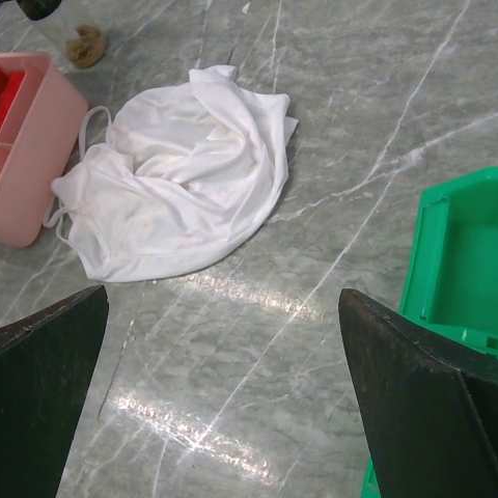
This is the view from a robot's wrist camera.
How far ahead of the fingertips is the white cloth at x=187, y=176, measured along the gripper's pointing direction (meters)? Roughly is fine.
0.25

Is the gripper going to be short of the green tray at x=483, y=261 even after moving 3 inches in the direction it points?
yes

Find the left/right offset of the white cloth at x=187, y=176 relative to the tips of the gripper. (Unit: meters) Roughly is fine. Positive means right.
-0.05

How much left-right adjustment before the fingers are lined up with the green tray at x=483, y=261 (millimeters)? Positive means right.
204

